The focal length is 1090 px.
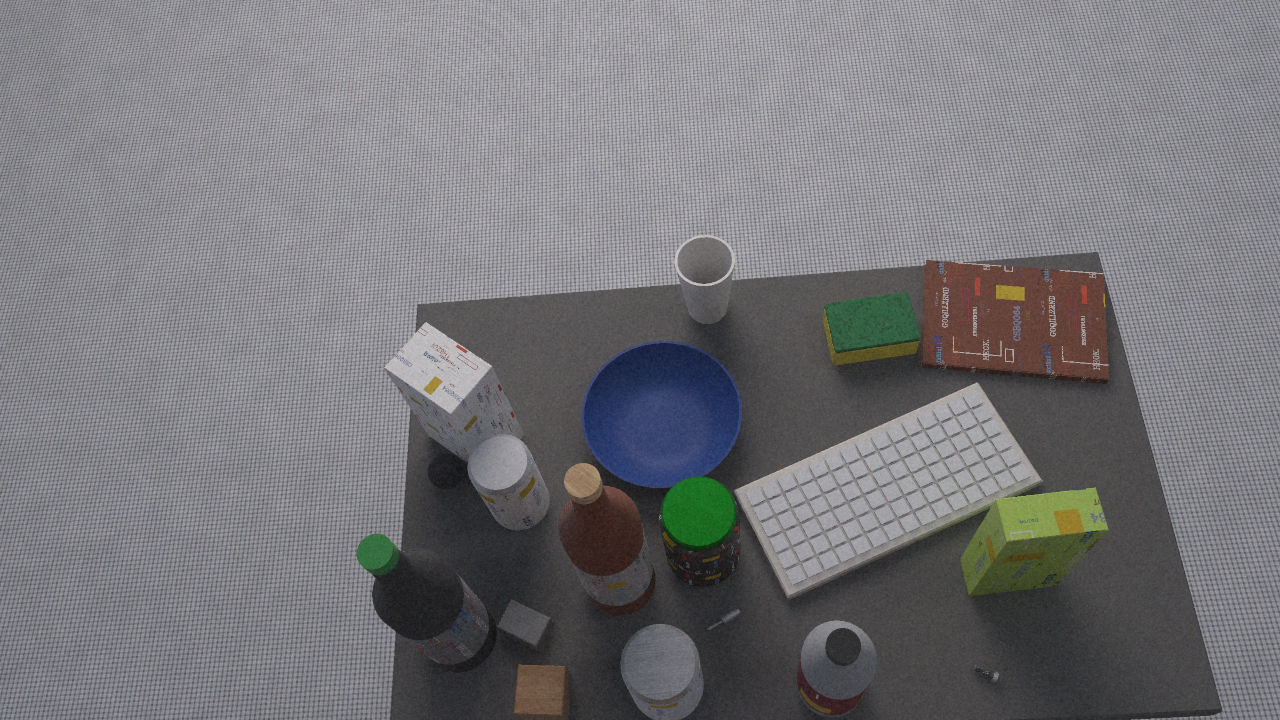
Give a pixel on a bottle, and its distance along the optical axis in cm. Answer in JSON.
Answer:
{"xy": [428, 604], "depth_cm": 95.2}

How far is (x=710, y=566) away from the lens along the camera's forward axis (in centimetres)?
107.8

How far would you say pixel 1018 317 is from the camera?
1.245 metres

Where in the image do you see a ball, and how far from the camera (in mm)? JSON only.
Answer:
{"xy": [445, 471], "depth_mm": 1192}

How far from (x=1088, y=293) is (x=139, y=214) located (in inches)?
74.84

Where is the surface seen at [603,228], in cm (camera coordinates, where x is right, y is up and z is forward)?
(-7.3, 26.3, 217.3)

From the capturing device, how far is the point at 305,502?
1960 millimetres

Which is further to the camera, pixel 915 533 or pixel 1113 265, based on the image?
pixel 1113 265

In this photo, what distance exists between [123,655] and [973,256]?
168.9 cm

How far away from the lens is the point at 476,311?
1326mm

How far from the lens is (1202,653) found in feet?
3.521

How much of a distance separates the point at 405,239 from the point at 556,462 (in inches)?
43.65

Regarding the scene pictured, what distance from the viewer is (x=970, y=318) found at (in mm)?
1250

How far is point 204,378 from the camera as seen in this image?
2.096m

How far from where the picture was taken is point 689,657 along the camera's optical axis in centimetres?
100.7

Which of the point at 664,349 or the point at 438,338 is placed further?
the point at 664,349

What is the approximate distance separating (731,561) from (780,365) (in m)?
0.259

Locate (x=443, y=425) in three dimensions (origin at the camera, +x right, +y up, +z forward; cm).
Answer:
(-20.7, -6.9, 114.1)

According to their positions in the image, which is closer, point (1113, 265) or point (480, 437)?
point (480, 437)
